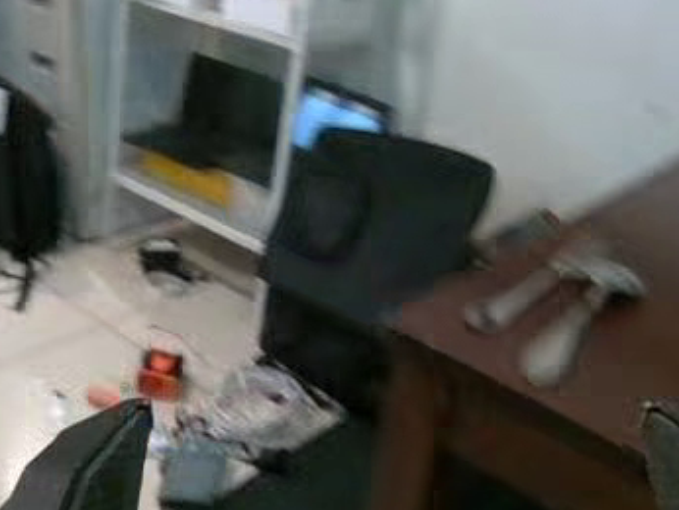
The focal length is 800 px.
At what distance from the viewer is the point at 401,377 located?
0.450 m

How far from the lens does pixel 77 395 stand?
129.9 centimetres

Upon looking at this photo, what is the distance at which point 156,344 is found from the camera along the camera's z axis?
1.460 m

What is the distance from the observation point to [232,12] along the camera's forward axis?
4.687 ft

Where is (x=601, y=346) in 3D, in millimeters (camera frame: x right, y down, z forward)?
(144, 51, 443)

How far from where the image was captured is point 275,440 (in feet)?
4.080

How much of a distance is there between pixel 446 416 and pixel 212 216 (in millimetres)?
1177

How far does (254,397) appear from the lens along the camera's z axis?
133.7 centimetres

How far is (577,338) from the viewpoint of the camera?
1.460ft

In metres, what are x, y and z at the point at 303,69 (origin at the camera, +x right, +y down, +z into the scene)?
(-0.062, -0.309, 1.366)

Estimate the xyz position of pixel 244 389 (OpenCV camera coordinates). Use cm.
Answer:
(-16.4, 23.0, 135.0)

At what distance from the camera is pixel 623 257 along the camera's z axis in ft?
1.812

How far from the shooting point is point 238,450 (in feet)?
3.963

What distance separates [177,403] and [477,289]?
3.054 ft

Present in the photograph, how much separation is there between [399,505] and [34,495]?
423 mm
